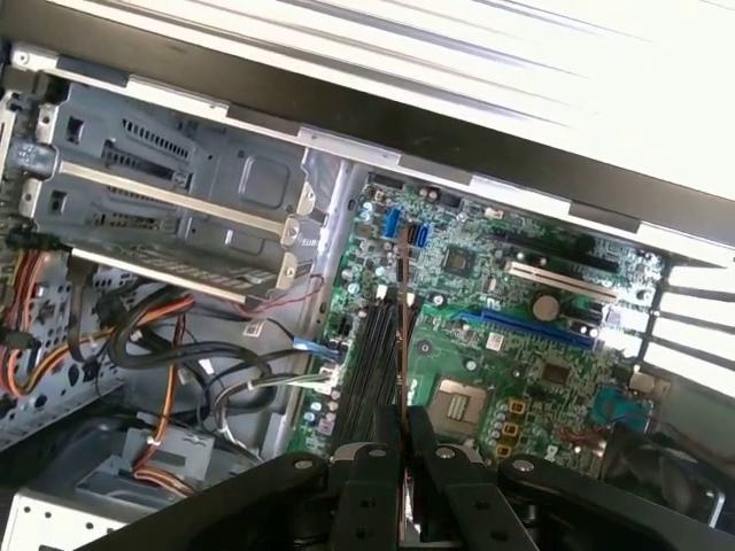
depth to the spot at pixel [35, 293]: 9.6 inches.
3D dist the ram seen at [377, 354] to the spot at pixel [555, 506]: 9.9 inches.
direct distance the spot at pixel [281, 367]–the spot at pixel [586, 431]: 9.8 inches.
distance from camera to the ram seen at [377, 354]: 13.7 inches.
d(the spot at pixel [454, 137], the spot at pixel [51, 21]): 6.8 inches.
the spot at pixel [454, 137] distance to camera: 7.4 inches.
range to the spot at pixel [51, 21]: 7.2 inches.
